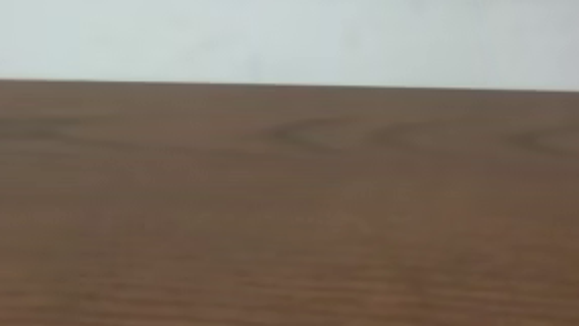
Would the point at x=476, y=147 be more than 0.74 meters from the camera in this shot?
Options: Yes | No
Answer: No
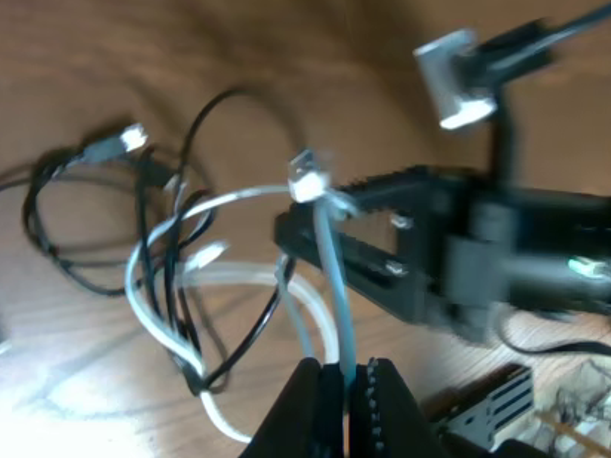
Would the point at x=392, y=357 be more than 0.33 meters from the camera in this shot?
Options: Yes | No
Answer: Yes
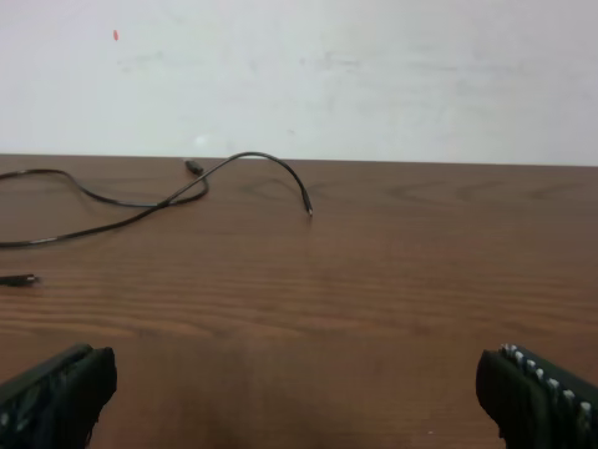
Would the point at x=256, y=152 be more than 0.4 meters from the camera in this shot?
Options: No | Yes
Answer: Yes
